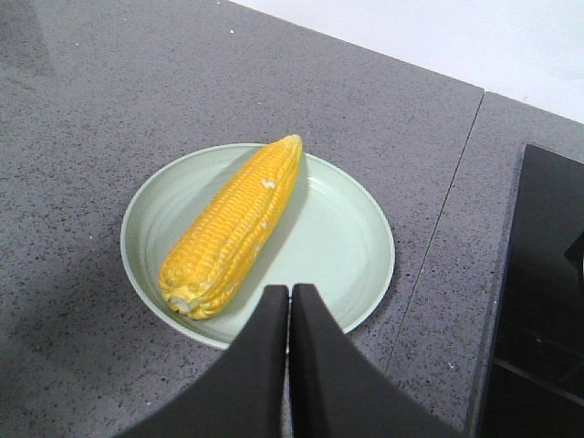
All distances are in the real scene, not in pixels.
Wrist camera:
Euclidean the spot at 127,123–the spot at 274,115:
14.6 centimeters
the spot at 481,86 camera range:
59.2 centimeters
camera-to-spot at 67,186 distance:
36.2 centimeters
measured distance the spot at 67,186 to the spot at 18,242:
6.1 centimeters
